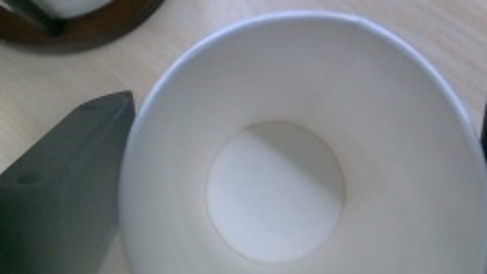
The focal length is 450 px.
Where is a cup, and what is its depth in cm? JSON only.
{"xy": [307, 195], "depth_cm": 17.1}
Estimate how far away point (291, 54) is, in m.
0.114
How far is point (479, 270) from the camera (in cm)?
8.2
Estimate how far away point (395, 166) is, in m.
0.126
